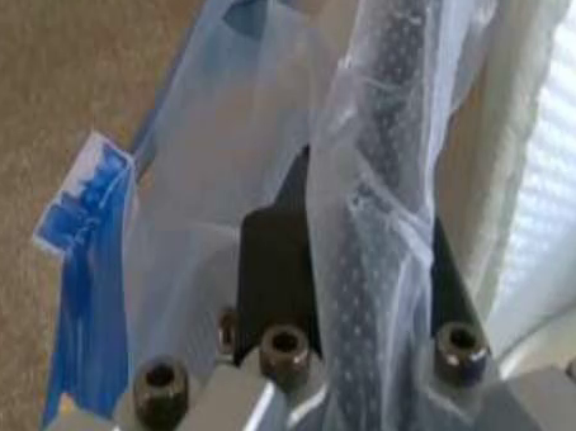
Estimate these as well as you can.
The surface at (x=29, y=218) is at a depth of 476 millimetres.
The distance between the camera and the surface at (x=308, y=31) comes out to 149 millimetres.
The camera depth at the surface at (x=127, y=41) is 540 millimetres.
